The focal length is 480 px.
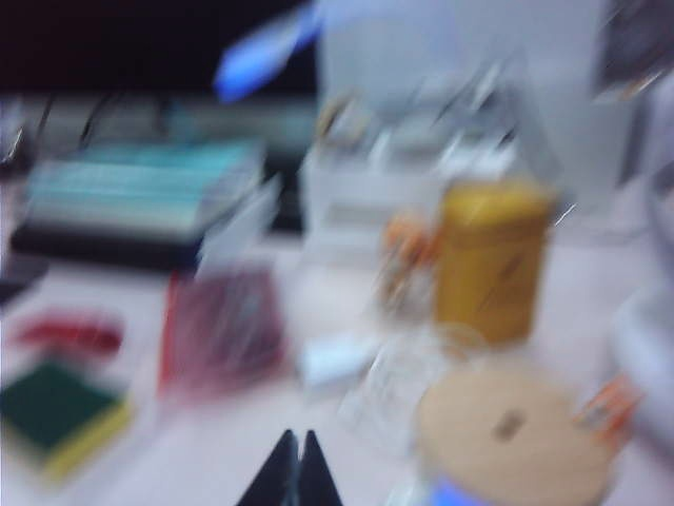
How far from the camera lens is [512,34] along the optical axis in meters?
0.689

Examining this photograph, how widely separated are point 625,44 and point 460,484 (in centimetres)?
93.0

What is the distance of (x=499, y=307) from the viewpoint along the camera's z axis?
421mm

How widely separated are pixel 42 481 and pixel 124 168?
436 mm

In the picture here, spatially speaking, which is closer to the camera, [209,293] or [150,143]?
[209,293]

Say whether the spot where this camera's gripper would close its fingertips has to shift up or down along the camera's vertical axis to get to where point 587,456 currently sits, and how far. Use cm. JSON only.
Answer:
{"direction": "down", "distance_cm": 6.5}

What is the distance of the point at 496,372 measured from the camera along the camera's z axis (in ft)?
0.970

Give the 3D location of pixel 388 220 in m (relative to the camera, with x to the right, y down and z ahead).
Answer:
(0.054, -0.037, 0.574)

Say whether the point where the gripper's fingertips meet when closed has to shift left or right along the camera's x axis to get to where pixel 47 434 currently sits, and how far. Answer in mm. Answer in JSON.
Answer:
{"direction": "left", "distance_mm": 198}

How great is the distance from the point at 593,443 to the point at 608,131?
53.8 centimetres

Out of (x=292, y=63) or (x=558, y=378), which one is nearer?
(x=558, y=378)

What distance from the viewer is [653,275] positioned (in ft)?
1.788

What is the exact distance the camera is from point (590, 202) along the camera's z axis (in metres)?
0.695

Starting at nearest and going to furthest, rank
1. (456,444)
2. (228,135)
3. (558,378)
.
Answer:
(456,444), (558,378), (228,135)

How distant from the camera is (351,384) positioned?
0.407m

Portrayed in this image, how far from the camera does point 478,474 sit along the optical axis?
0.764 feet

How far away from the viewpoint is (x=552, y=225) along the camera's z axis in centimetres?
40.5

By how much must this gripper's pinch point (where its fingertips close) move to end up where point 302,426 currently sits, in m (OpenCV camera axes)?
(-0.022, 0.098, 0.275)

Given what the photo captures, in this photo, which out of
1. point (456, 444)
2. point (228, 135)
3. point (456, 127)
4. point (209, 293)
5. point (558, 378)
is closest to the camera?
point (456, 444)

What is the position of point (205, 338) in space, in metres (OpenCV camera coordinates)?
(-0.122, 0.078, 0.426)

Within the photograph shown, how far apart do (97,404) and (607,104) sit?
2.235 feet

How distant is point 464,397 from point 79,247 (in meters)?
0.527

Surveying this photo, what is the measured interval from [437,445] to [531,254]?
216 millimetres

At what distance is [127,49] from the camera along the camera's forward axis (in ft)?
1.879

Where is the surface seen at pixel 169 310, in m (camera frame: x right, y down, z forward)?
(-0.177, 0.060, 0.490)

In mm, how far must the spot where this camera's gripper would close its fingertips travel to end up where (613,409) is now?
222

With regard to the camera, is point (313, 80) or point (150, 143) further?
point (150, 143)
